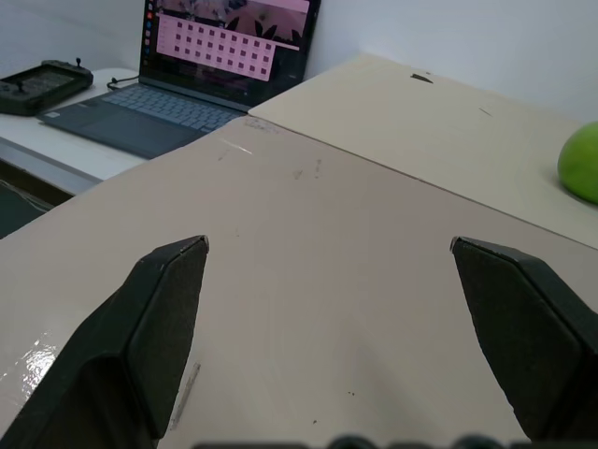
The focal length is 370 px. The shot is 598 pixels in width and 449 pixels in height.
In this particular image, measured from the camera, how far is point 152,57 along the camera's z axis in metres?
0.704

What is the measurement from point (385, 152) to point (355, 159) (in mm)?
38

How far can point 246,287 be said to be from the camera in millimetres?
176

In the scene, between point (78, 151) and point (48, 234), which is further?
point (78, 151)

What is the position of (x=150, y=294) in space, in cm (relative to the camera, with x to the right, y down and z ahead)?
(-2.7, 1.3, 6.8)

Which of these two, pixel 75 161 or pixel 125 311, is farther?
pixel 75 161

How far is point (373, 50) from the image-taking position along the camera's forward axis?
63.7 centimetres

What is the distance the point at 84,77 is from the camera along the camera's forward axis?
2.035 ft

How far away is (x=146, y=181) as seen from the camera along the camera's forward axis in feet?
0.749

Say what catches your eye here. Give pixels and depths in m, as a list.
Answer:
- black controller (36, 83): 0.558 m

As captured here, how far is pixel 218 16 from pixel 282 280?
632 mm

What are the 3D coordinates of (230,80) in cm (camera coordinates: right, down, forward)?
(-13.2, -27.4, 69.7)

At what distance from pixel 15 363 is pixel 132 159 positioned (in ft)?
1.359

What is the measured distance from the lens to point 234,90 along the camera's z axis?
703mm

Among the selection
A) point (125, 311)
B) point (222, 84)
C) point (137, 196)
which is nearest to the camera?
point (125, 311)

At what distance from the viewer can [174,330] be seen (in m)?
0.077

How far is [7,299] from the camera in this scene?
0.144m
